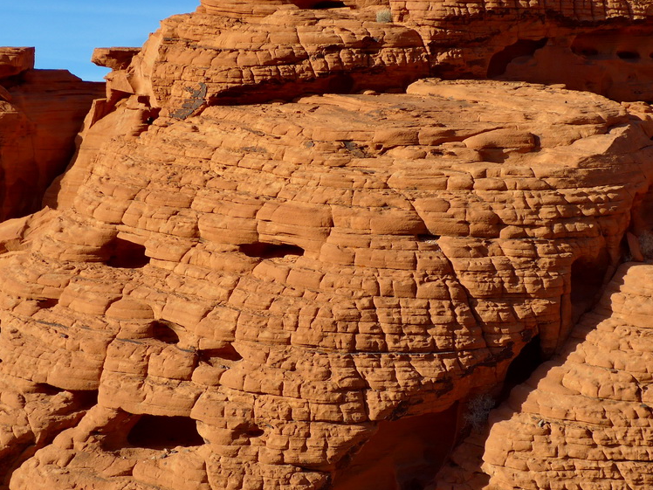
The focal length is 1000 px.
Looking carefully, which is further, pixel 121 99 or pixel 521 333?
pixel 121 99

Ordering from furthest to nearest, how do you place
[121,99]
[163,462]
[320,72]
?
[121,99] → [320,72] → [163,462]

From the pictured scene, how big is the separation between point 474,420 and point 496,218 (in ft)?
7.79

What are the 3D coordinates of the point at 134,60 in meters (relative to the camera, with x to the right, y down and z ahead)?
(-3.29, -3.15, 17.26)

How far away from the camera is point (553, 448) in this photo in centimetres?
1082

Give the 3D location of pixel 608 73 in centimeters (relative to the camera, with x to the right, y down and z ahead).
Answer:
(463, -280, 1639)

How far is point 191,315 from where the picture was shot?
37.9 feet

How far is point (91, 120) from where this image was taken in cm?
1816

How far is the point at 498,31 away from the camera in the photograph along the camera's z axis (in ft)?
50.5

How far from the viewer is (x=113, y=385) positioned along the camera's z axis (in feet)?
37.4

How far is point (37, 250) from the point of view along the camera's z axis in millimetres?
13611

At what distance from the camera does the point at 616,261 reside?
40.4 ft

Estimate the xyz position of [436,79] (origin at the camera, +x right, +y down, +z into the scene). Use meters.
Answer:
(1.64, -2.46, 14.97)

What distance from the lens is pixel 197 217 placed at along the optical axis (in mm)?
12324

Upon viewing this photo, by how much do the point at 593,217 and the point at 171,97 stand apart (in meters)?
6.34

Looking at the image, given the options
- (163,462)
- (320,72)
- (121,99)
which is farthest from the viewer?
(121,99)

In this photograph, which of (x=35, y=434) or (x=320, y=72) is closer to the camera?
(x=35, y=434)

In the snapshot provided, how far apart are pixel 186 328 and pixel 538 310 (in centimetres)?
409

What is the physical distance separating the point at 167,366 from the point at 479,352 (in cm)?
355

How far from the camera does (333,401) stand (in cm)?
1073

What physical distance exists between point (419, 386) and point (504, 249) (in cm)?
193

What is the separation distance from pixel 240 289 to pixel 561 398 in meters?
3.85

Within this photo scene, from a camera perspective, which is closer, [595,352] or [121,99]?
[595,352]
